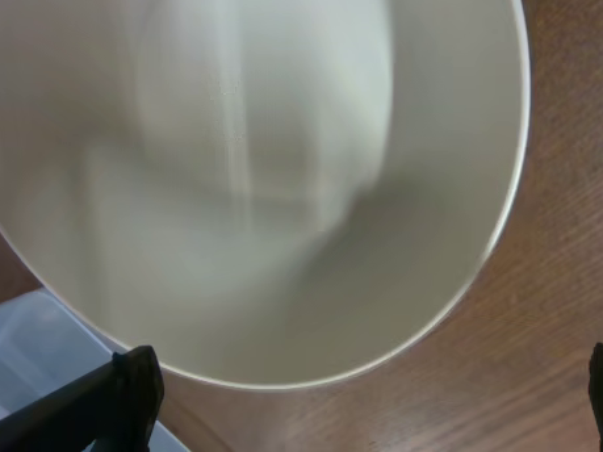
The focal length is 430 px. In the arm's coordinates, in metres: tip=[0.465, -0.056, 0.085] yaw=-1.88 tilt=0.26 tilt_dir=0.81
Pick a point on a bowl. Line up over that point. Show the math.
Bowl: pixel (251, 163)
Where the gripper would land: (413, 237)
Offset right in the image ≈ -0.072 m
Offset up in the image ≈ 0.025 m
Image right, in the arm's axes = (cos(yaw), sin(yaw)) = (cos(-1.88), sin(-1.88)) = (-0.304, -0.953)
Image up, in the arm's axes = (-sin(yaw), cos(yaw)) = (0.953, -0.304)
Move = offset right · image right + offset up · image up = -0.072 · (-0.304, -0.953) + 0.025 · (0.953, -0.304) = (0.046, 0.061) m
New position = tip + move = (0.465, -0.056) + (0.046, 0.061) = (0.511, 0.005) m
Distance to move = √(0.046² + 0.061²) = 0.076 m
Lined up before the move (within 0.02 m)? 0.076 ≥ 0.02, so no
